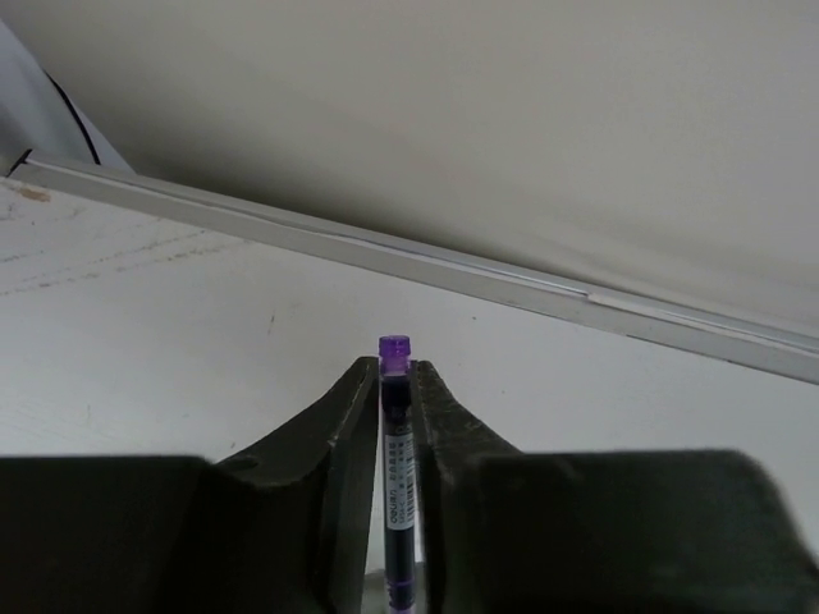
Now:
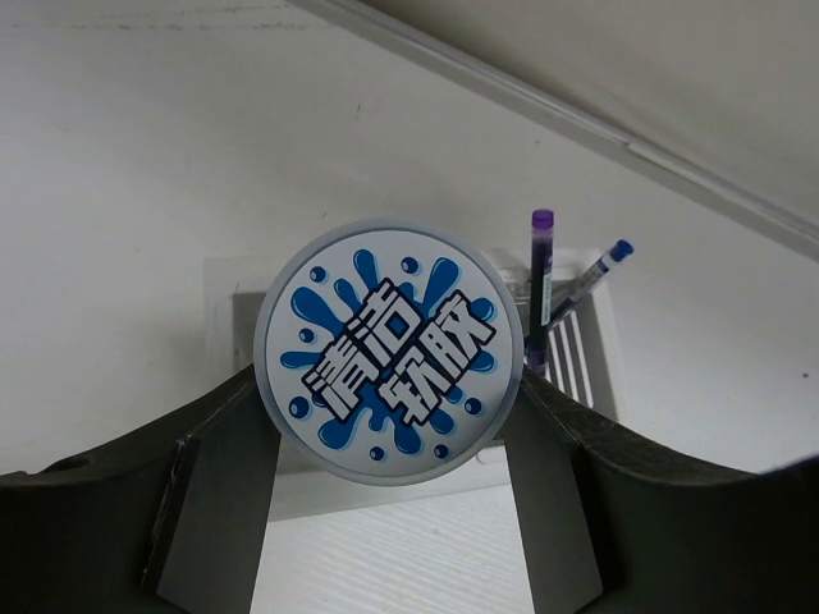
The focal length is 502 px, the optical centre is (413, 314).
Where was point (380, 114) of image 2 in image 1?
[297, 321]
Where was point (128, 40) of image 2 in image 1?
[45, 297]
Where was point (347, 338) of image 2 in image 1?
moved
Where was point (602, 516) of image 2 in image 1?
on the gripper
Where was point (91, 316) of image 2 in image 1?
out of view
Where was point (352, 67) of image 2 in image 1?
[267, 277]
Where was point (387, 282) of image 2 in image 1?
moved
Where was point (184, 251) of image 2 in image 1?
hidden
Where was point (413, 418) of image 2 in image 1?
moved
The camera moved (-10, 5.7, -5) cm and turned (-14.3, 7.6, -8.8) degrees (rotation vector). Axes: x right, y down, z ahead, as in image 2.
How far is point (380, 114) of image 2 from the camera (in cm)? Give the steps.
Match in image 1: (297, 321)
Lens distortion: small
With the camera's turn undone = (297, 321) rotated by (14.3, -7.6, 8.8) degrees = (229, 166)
Disparity in x = 229 − 380 = -151 px
Pixels from centre = 229 − 413 = -184 px
Depth = (focal length × move right − pixels from centre × move ahead) ÷ disparity = (502 × (-10) − (-184) × (-5)) ÷ (-151) = (-5020 − 920) ÷ (-151) = -5940 ÷ (-151) = 39.3 cm
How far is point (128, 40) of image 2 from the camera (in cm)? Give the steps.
Match in image 1: (45, 297)
Lens distortion: small
With the camera's turn undone = (45, 297) rotated by (14.3, -7.6, 8.8) degrees = (-78, 84)
Disparity in x = -78 − 128 = -206 px
Pixels from centre = -78 − 413 = -491 px
Depth = (focal length × move right − pixels from centre × move ahead) ÷ disparity = (502 × (-10) − (-491) × (-5)) ÷ (-206) = (-5020 − 2455) ÷ (-206) = -7475 ÷ (-206) = 36.3 cm
